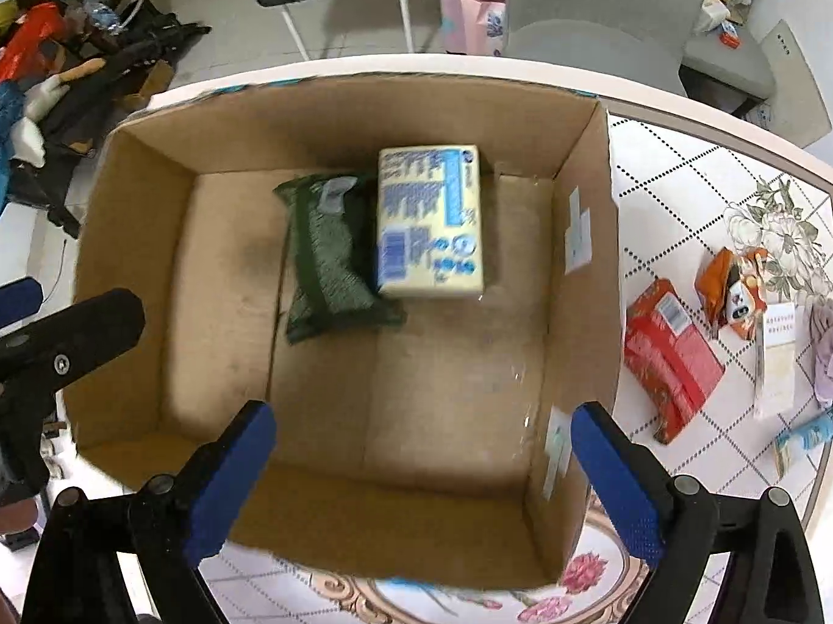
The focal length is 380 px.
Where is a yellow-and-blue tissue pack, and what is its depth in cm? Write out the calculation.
Pixel: (429, 221)
Endpoints: (377, 223), (481, 220)
Size in pixels = sqrt((481 - 377)^2 + (223 - 220)^2) = 104 px
True size: about 6.0 cm
Depth = focal length * true size / size in pixels = 380 * 6.0 / 104 = 21.9 cm
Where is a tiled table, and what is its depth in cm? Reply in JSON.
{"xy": [699, 203], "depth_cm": 24.6}
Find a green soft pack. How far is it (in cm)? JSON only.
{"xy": [327, 258], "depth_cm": 22.2}
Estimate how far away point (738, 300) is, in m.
0.196
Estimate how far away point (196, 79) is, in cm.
112.8
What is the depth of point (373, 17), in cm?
106.3
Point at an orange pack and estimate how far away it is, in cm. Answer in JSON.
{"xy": [730, 291], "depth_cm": 19.8}
